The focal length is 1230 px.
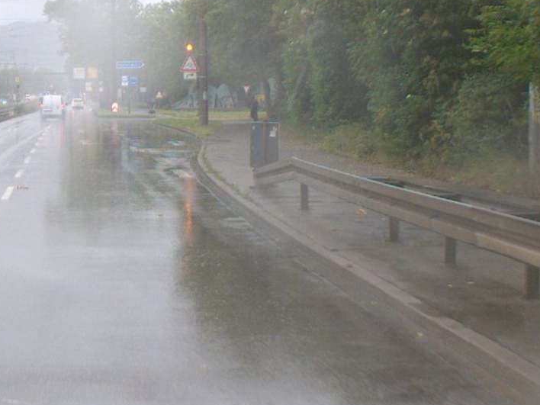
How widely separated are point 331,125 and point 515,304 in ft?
94.2

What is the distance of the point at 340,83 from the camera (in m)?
36.9

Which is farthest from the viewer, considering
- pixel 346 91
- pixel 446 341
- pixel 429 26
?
pixel 346 91

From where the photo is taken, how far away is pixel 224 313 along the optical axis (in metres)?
9.36

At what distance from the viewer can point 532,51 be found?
59.1 ft

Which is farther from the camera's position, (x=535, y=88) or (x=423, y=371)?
(x=535, y=88)

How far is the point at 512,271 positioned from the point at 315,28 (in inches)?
1035

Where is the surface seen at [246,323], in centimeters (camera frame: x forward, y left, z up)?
(897, 17, -82)

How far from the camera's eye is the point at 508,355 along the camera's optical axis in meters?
7.62

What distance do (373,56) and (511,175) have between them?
10890 millimetres

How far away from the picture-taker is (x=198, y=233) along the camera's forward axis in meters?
69.5

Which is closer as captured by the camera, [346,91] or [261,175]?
[261,175]

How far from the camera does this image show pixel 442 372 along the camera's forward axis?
749 centimetres

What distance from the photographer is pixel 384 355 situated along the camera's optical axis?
26.0ft

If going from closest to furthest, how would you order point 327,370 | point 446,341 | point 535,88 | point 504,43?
point 327,370, point 446,341, point 504,43, point 535,88

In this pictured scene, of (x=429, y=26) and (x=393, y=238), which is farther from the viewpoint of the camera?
(x=429, y=26)

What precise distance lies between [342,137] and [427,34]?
10311 mm

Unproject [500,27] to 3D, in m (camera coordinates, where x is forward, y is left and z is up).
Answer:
(20.37, -3.68, 2.70)

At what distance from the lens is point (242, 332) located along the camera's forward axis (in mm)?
8615

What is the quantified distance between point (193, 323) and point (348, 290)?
2200mm

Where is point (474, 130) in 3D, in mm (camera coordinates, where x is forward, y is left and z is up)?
(21949, -3486, 1197)

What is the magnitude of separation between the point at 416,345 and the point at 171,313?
72.9 inches

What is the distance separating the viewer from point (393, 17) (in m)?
24.2
